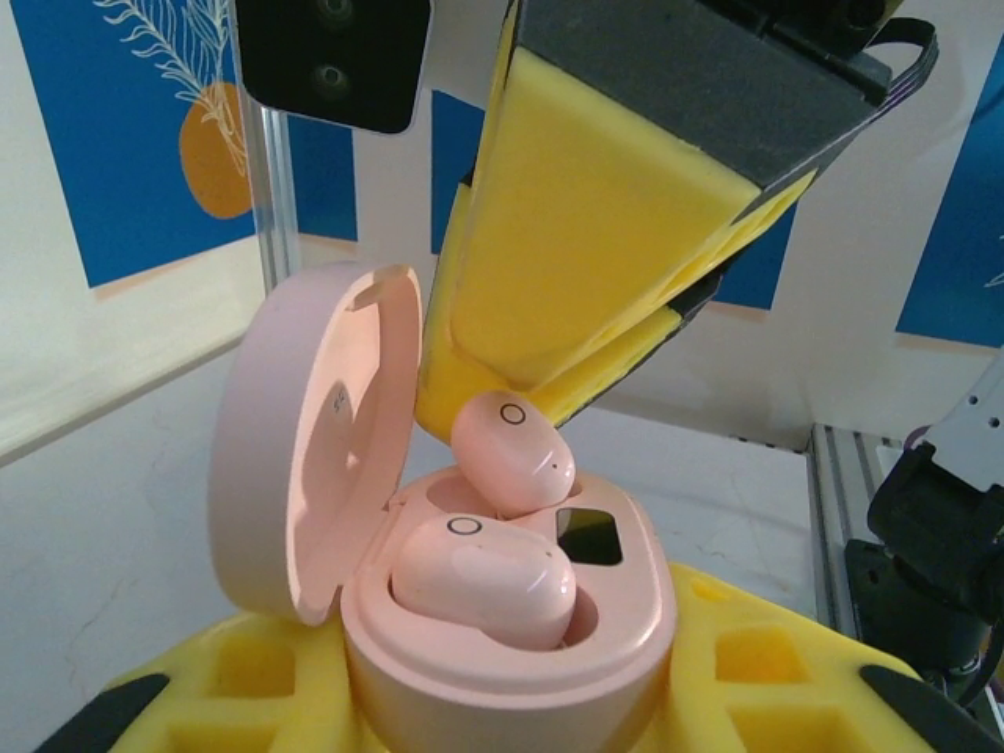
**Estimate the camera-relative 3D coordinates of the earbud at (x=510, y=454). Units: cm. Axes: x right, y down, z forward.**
(0.1, 1.1, 9.0)

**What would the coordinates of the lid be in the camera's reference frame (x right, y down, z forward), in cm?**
(-1.9, 0.4, 6.0)

